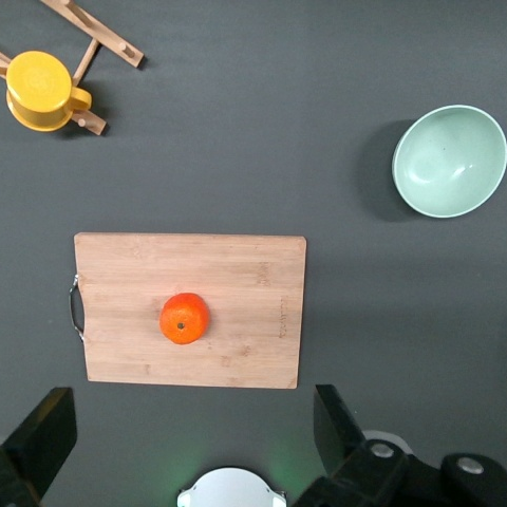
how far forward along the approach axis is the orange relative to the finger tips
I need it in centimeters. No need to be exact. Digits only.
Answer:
38
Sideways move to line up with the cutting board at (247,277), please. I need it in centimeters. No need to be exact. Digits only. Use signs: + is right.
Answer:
5
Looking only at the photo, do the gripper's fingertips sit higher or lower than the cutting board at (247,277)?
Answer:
lower
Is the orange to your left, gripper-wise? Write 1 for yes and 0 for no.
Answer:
1
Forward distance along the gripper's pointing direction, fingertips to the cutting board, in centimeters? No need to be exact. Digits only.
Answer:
43
